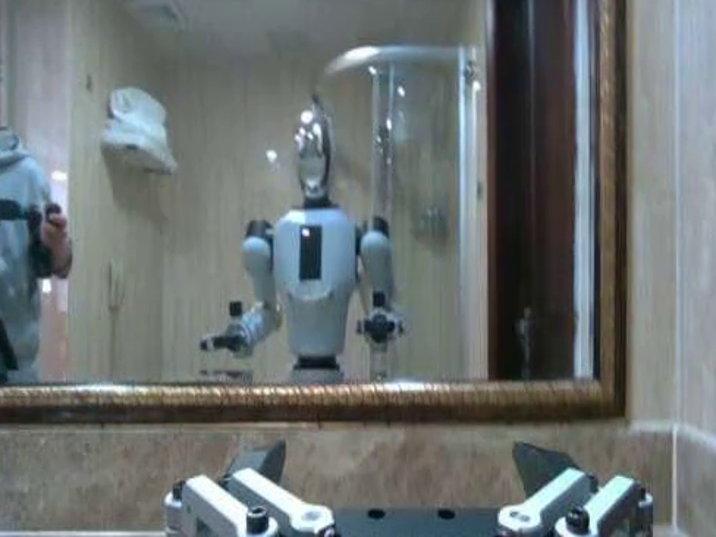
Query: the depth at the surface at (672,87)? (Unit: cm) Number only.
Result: 75.9
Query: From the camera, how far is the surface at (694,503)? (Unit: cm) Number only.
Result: 67.7
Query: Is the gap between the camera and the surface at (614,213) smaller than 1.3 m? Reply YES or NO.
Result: YES
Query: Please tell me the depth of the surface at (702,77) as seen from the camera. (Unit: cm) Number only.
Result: 68.1
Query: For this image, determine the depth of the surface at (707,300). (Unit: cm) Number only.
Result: 67.0
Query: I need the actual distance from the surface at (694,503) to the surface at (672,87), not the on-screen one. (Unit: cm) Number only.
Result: 48.8
